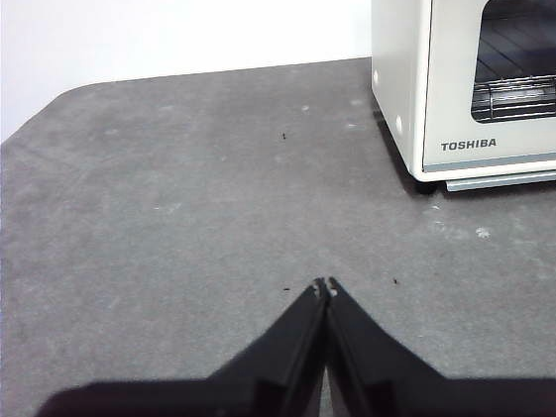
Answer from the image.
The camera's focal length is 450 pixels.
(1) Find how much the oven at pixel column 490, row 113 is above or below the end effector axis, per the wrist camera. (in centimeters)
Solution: Up by 1.7cm.
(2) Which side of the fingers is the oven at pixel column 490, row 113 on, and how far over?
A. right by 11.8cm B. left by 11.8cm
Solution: A
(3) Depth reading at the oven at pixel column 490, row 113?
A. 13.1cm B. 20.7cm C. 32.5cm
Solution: C
